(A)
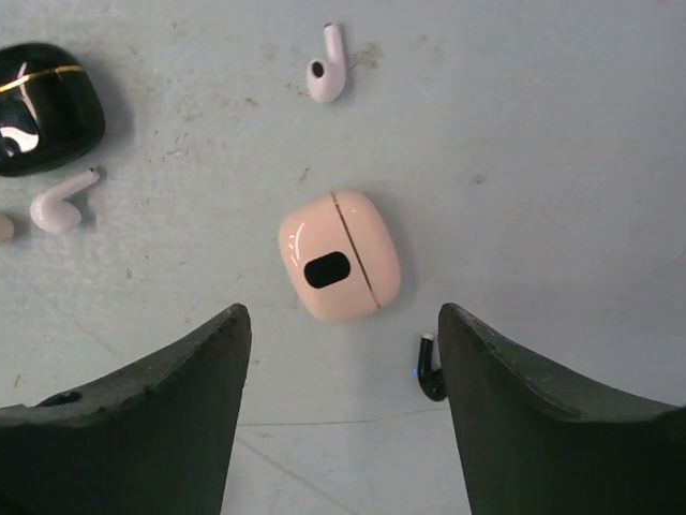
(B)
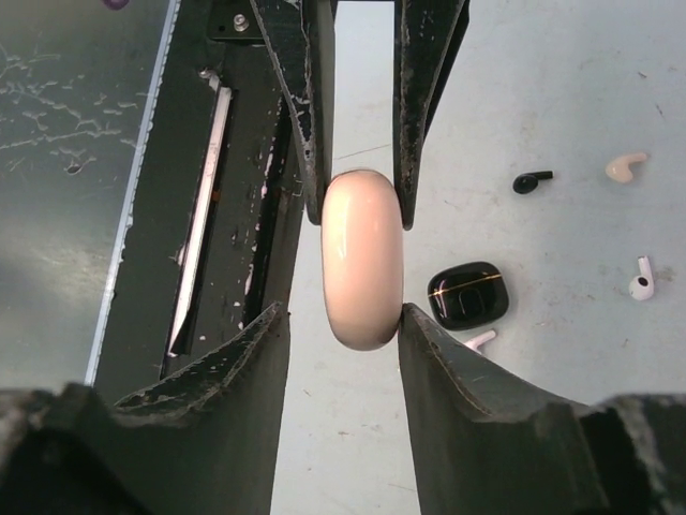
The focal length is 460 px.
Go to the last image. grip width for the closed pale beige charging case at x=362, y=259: 0.022 m
